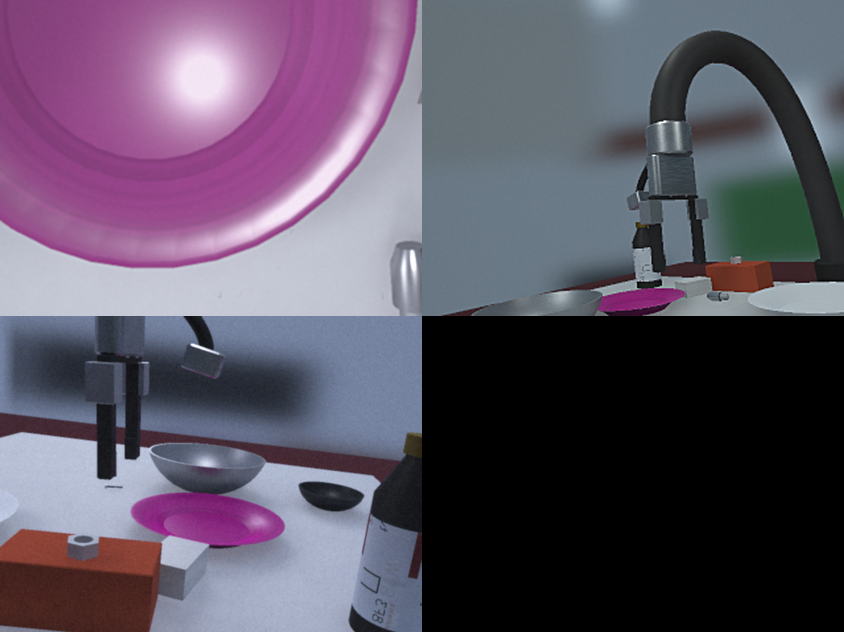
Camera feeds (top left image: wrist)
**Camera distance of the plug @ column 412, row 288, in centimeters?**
16 cm

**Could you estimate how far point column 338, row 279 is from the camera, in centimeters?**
17 cm

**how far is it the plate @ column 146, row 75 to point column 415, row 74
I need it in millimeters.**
93 mm

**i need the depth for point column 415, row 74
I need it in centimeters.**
16 cm

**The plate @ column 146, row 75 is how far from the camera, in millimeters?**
157 mm

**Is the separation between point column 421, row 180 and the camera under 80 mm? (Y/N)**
N

